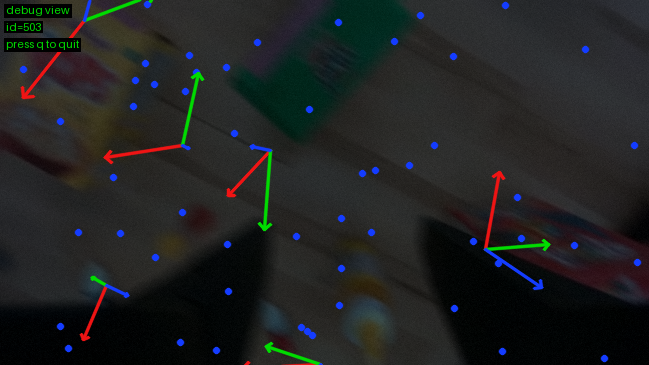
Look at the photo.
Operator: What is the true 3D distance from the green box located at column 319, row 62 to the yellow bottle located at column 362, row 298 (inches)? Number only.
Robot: 5.7
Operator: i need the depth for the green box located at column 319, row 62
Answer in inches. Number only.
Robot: 5.4
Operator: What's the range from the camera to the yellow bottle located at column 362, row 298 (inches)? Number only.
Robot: 8.2
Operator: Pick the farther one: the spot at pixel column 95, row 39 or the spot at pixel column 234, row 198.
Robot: spot at pixel column 234, row 198
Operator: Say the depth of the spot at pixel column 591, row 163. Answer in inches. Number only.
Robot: 10.6
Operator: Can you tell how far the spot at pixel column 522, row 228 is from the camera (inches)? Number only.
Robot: 8.8
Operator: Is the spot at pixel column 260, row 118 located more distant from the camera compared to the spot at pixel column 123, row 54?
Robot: yep
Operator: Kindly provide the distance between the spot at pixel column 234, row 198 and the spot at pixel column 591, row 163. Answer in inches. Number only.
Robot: 11.7
